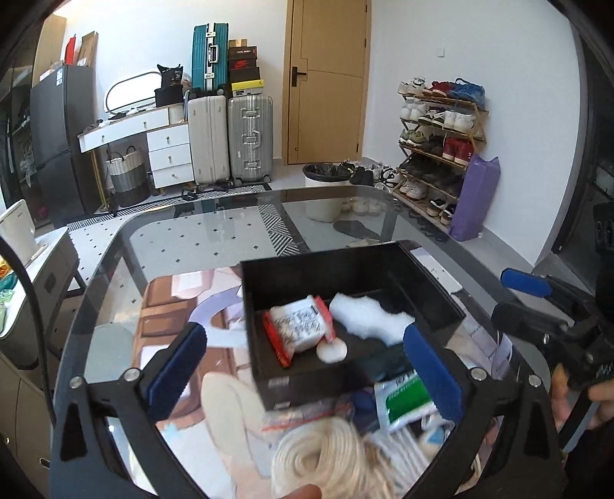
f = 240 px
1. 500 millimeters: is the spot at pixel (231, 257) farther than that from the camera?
nope
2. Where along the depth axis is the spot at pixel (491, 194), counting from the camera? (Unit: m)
1.132 meters
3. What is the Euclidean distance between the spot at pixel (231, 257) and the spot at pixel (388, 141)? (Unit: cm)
225.6 centimeters
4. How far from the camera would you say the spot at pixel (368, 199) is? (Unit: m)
0.570 meters
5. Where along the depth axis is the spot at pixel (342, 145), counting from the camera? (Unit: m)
2.403 meters
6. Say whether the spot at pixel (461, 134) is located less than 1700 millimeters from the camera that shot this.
yep
